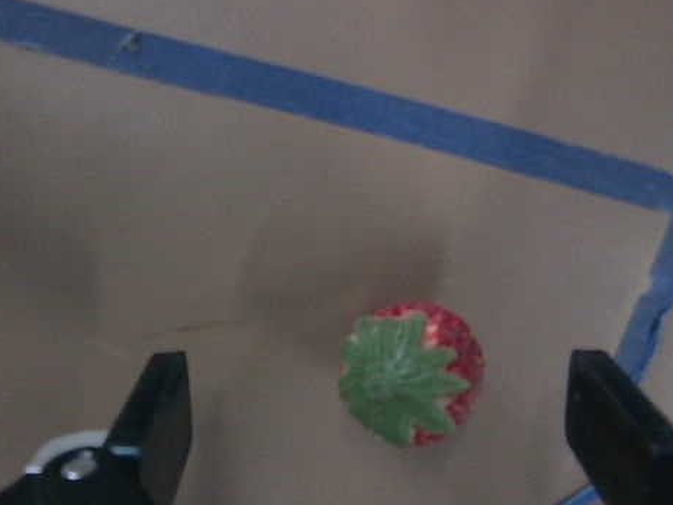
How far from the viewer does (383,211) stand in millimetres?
161

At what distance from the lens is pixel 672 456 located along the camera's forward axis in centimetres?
11.1

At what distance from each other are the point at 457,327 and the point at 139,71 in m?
0.09

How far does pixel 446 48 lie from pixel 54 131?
90mm

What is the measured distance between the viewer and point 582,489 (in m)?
0.19

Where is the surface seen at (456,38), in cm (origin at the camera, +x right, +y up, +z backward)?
(2.7, 4.8, -15.0)

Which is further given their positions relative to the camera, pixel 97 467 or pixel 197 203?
pixel 197 203

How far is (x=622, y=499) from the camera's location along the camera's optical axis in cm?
12.4

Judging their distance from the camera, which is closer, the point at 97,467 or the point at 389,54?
the point at 97,467

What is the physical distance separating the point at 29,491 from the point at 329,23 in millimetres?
106

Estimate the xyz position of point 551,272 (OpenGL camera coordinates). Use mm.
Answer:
(53, -5, -168)

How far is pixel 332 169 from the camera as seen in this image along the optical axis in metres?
0.16

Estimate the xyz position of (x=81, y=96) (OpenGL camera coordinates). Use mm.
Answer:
(-57, 35, -149)

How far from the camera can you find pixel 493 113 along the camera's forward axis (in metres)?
0.15

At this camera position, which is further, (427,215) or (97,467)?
(427,215)

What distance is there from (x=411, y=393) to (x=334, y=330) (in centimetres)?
3.2

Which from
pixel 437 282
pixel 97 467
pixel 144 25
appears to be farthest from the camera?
pixel 437 282

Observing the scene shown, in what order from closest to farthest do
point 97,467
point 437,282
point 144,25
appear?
point 97,467, point 144,25, point 437,282

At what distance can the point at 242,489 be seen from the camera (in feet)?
0.60

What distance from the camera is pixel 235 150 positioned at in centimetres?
15.5

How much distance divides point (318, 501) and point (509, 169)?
10.1cm

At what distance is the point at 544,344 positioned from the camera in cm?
17.4

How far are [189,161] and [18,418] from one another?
0.263 feet
